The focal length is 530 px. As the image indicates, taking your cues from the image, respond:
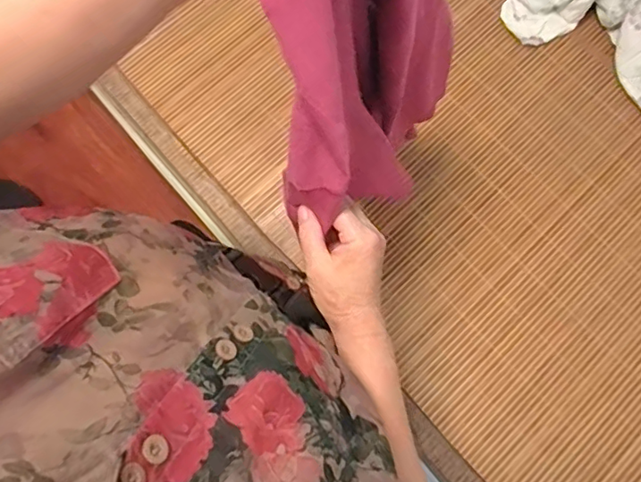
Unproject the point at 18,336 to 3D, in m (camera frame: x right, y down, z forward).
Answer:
(-0.131, 0.040, 0.252)

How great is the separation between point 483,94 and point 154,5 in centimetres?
77.6

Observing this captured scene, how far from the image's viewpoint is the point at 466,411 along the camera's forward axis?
854 mm

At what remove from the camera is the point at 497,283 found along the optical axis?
2.904ft

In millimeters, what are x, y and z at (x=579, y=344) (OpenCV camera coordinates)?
(429, 168, 856)

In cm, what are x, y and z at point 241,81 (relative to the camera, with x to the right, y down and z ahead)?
(-14.7, -30.7, 100.0)

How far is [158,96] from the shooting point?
3.318 feet

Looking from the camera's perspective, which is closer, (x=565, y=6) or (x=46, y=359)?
(x=46, y=359)

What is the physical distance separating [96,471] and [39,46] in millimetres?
224

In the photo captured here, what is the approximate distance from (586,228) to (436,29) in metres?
0.563

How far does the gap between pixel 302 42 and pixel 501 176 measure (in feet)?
2.322

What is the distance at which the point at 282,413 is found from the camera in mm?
300

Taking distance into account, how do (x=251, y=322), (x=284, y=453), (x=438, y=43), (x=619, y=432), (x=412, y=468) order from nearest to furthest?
(x=284, y=453)
(x=251, y=322)
(x=412, y=468)
(x=438, y=43)
(x=619, y=432)

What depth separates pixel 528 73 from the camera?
3.108 ft

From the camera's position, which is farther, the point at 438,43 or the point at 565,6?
the point at 565,6

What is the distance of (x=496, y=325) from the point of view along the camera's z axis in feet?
2.865

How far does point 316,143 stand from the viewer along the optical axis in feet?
1.237

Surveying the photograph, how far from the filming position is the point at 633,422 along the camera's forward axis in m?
0.820

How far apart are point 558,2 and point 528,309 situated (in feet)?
1.861

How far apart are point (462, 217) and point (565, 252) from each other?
18.4cm

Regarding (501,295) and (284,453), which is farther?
(501,295)

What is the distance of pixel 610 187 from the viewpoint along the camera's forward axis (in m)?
0.896

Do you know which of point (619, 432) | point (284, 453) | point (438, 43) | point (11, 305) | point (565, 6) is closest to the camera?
point (11, 305)
